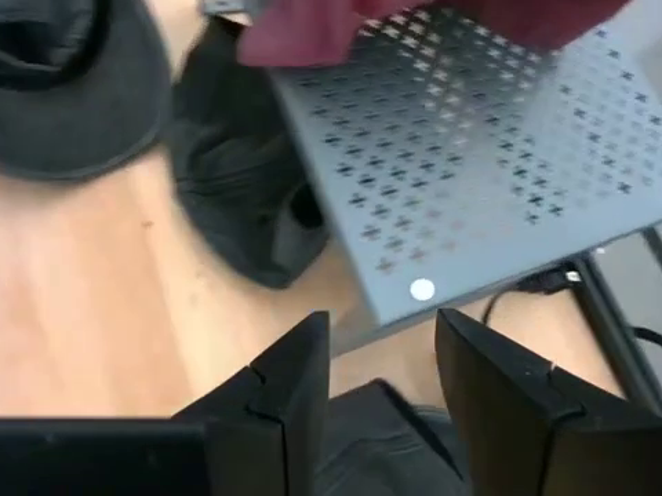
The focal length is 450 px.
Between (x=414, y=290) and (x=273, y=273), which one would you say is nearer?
(x=414, y=290)

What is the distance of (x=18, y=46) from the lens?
0.31m

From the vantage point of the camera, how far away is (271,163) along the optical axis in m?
0.33

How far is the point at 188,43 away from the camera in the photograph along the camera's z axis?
1.219 feet

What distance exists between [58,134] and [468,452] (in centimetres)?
33.7

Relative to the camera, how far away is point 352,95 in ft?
0.71

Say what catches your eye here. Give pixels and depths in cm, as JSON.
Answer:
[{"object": "perforated shelf", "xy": [504, 152], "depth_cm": 22.4}]

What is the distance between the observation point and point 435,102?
0.743ft

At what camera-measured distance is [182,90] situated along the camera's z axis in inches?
12.83

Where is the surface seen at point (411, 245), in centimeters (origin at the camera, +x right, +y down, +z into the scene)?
(3.6, -0.1, 19.7)

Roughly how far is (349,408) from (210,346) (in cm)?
10.3

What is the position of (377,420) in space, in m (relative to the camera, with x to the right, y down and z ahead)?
(0.027, 0.100, 0.255)

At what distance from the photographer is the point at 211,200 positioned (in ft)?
1.01

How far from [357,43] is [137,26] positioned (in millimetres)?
188

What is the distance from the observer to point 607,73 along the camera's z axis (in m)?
0.26

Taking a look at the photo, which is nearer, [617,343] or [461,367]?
[461,367]

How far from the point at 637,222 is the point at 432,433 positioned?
0.16 metres

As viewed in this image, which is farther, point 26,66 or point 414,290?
point 26,66
